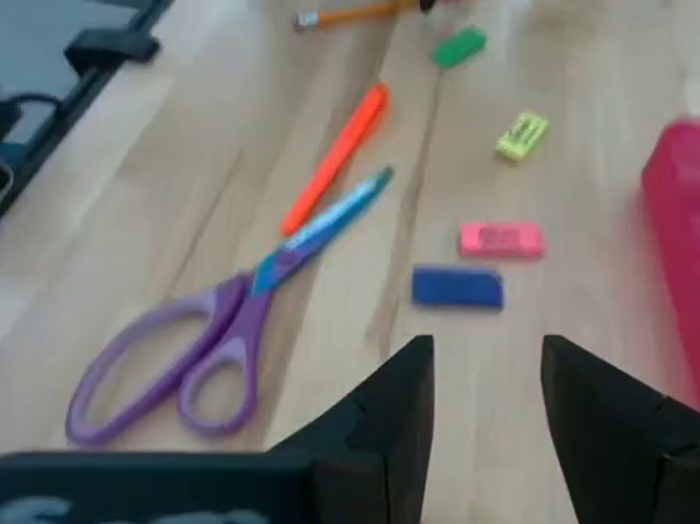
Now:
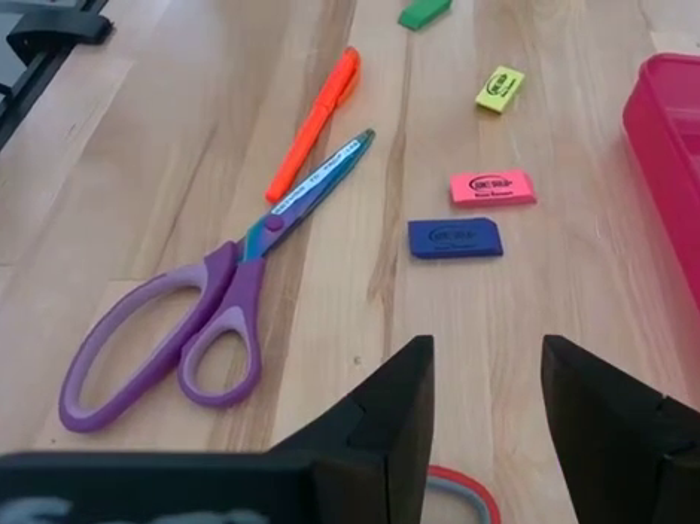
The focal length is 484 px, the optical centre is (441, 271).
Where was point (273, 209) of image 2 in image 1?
[286, 241]
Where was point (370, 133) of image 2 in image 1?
[388, 171]
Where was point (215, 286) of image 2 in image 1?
[221, 316]
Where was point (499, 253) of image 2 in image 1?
[500, 307]
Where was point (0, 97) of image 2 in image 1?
[52, 108]
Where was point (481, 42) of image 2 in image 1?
[510, 85]
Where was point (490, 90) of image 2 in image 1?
[512, 136]
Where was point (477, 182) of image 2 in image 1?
[487, 231]
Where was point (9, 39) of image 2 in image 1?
[66, 53]
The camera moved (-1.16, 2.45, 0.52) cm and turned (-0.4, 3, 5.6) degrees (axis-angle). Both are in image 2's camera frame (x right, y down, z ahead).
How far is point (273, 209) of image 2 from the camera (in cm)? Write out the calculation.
In image 1: (286, 241)
Lens distortion: small
With the camera's turn undone = (286, 241) rotated by (0.4, -3, -5.6) degrees = (255, 254)
Parallax in y = 254 - 209 = 45 px
Pixels from centre = 254 - 271 = -17 px
Depth = (focal length · move down - pixels from centre · move ahead) / parallax = (484 · 2.45 - (-17) · 0.52) / 45 = (1185.8 - (-8.84)) / 45 = 1194.64 / 45 = 26.5 cm
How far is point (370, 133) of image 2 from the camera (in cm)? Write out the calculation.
In image 1: (388, 171)
Lens distortion: small
With the camera's turn undone = (388, 171) rotated by (0.4, -3, -5.6) degrees = (352, 174)
Parallax in y = 174 - 133 = 41 px
Pixels from centre = 174 - 271 = -97 px
Depth = (focal length · move down - pixels from centre · move ahead) / parallax = (484 · 2.45 - (-97) · 0.52) / 41 = (1185.8 - (-50.44)) / 41 = 1236.24 / 41 = 30.2 cm
